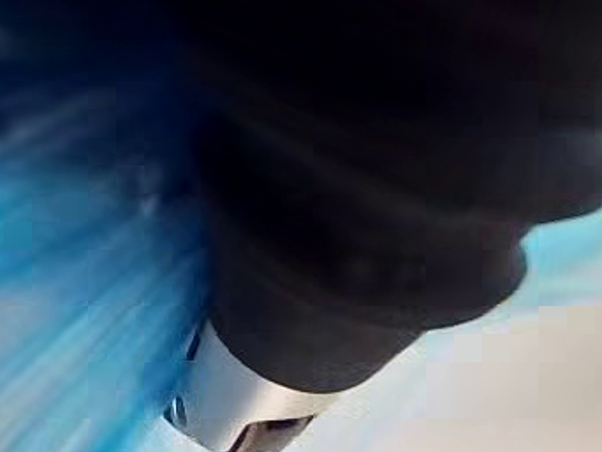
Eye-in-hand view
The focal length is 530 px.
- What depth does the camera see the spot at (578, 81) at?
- approximately 52 millimetres
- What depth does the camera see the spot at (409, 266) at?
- approximately 71 millimetres
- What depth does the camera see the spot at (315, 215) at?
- approximately 69 millimetres
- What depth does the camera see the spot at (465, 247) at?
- approximately 70 millimetres
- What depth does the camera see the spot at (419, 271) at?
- approximately 72 millimetres
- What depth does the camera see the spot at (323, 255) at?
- approximately 72 millimetres
